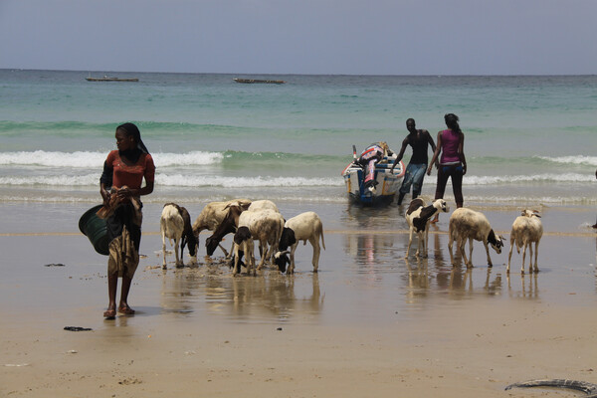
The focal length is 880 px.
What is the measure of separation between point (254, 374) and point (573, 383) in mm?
2192

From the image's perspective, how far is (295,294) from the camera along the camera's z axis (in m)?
9.51

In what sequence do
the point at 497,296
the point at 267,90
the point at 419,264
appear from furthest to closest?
the point at 267,90
the point at 419,264
the point at 497,296

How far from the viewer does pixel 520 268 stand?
37.5 feet

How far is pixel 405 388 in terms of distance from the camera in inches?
237

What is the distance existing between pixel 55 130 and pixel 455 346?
108ft

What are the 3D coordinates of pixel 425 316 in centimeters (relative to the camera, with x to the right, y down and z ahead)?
(119, 111, 829)

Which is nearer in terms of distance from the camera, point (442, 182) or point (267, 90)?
point (442, 182)

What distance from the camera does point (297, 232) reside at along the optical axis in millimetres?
10812

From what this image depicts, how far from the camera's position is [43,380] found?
6113 mm

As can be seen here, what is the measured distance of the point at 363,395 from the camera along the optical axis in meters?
5.86

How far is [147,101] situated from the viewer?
184 ft

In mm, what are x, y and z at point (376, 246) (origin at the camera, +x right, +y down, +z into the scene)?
(1178, 713, 13320)

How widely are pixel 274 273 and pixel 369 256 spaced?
1.97 metres

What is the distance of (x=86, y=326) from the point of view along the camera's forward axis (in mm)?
7773

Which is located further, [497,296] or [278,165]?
[278,165]

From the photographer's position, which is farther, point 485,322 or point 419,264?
point 419,264

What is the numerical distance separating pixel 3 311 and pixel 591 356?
17.4 feet

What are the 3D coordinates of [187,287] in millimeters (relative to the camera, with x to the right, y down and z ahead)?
(-1247, 990, 9922)

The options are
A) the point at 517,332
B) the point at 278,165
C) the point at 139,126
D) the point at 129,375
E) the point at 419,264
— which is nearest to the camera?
the point at 129,375

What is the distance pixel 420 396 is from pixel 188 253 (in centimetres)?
718

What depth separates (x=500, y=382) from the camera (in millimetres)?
6164

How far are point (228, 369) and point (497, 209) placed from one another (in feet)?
42.5
